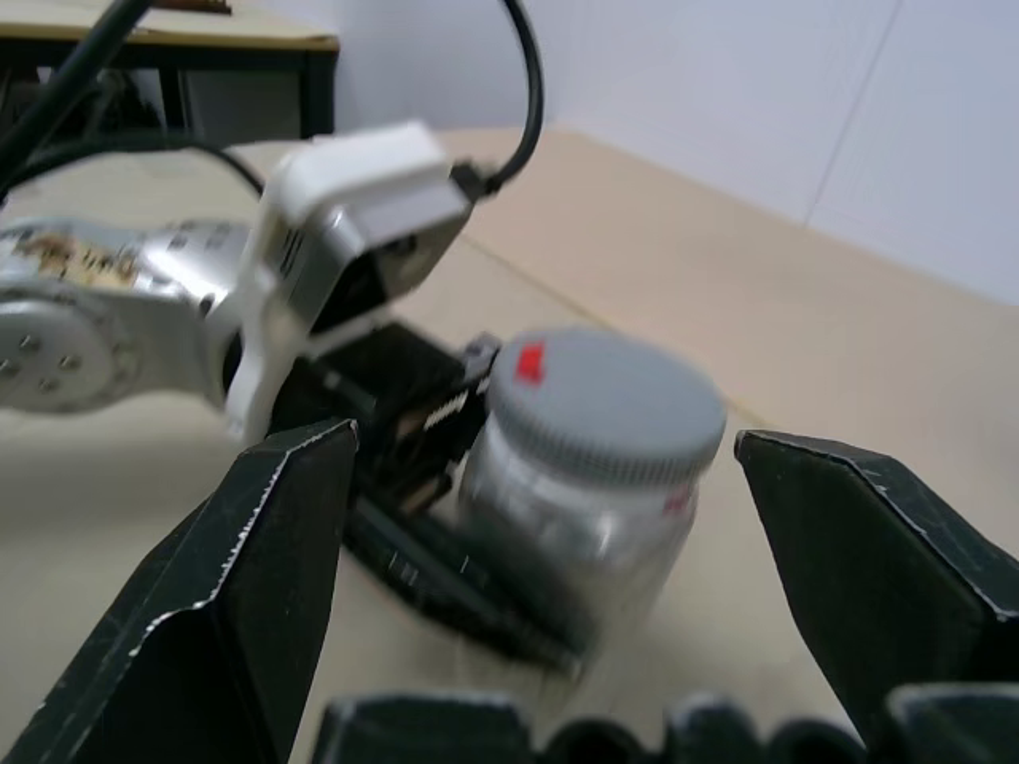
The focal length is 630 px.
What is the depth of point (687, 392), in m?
0.140
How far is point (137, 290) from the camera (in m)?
0.200
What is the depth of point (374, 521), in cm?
16.3
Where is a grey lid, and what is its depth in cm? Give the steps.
Position in the image: (596, 405)
Endpoints: (494, 371), (716, 445)
Size in pixels = √((716 - 494)² + (445 - 371)²) = 234 px
True size ≈ 4.9 cm
Depth = focal length × true size / size in pixels = 630 × 4.9 / 234 = 13.2 cm
